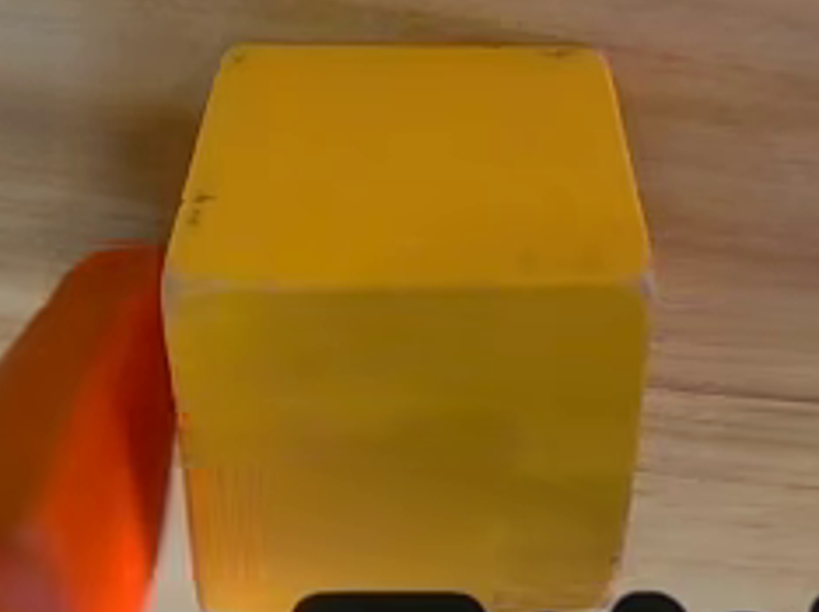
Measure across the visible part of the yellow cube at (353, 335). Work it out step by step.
True span ≈ 3.8 cm
Opposite edges: (166, 335), (649, 335)
Apparent span = 649 - 166 = 483 px
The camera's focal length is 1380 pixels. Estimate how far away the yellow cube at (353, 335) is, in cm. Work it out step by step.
Depth = focal length * true span / apparent span = 1380 * 3.8 / 483 = 10.9 cm
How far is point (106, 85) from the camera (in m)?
0.140
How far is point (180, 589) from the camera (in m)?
0.182
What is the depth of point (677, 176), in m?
0.149
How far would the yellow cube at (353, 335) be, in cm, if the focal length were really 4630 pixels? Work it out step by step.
Depth = focal length * true span / apparent span = 4630 * 3.8 / 483 = 36.4 cm
